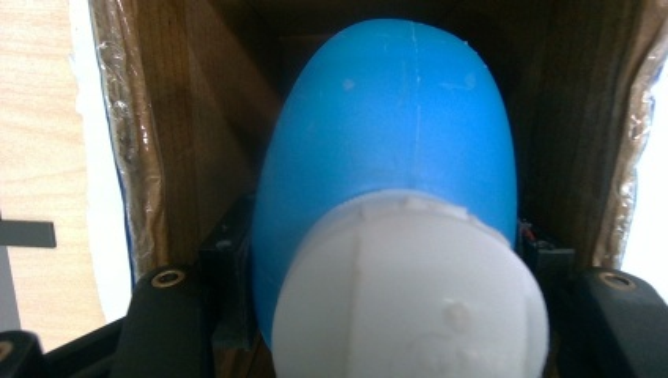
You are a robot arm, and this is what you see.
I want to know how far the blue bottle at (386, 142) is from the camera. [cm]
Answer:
6cm
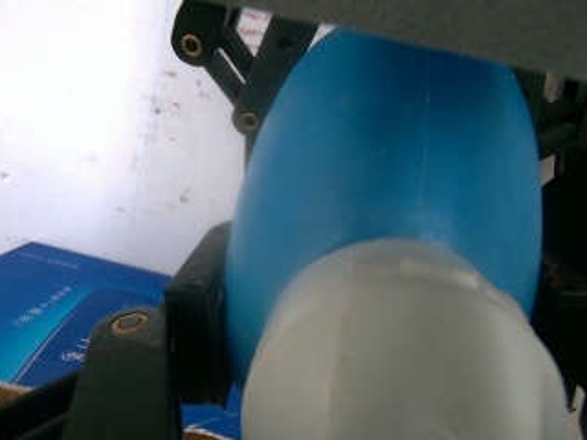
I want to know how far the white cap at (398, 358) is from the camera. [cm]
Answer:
5cm
